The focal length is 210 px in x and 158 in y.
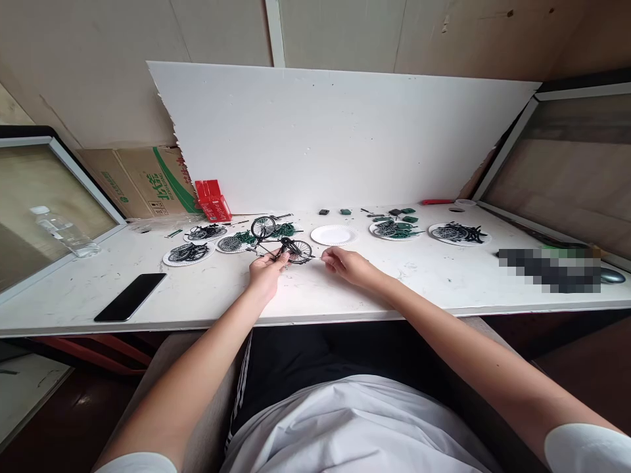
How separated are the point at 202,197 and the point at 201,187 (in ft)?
0.160

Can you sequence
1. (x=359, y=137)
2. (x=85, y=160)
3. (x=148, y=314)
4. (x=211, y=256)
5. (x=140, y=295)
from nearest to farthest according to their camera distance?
1. (x=148, y=314)
2. (x=140, y=295)
3. (x=211, y=256)
4. (x=85, y=160)
5. (x=359, y=137)

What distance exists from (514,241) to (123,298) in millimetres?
1055

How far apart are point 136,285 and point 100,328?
134 millimetres

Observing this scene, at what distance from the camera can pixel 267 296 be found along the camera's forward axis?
40.2cm

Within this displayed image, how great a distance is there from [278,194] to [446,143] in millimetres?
1105

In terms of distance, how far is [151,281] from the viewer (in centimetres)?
50.0

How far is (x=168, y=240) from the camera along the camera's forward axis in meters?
0.692

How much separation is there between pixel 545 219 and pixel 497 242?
222 mm

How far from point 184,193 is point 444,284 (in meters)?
0.918

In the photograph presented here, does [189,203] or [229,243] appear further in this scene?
[189,203]

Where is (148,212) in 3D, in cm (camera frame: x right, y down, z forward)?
(-72.8, -13.7, 83.2)

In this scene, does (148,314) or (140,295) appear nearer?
(148,314)

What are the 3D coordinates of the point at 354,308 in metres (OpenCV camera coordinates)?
(0.074, 0.188, 0.415)

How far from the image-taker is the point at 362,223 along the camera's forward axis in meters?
0.750

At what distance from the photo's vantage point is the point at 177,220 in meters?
0.716

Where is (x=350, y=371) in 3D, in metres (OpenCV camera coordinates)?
(0.066, 0.352, 0.412)

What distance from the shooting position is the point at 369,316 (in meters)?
0.414

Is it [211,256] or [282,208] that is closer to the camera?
[211,256]

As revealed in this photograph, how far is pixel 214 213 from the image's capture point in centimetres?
77.4

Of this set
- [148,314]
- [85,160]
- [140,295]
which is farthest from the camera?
[85,160]

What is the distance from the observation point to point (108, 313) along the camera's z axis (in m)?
0.404

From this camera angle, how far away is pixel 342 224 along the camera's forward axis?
2.472 ft
